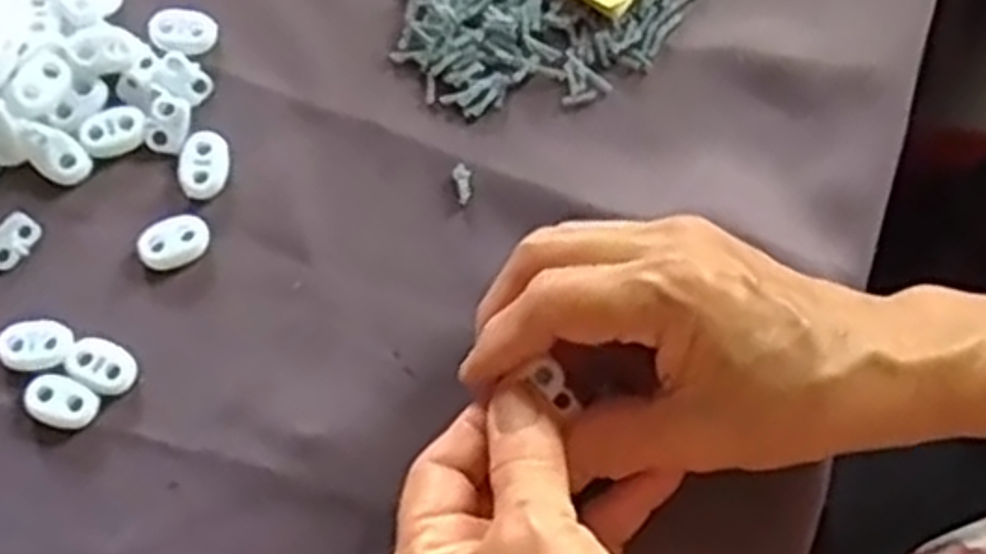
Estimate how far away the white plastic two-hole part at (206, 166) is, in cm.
39.0
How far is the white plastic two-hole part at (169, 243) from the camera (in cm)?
38.3
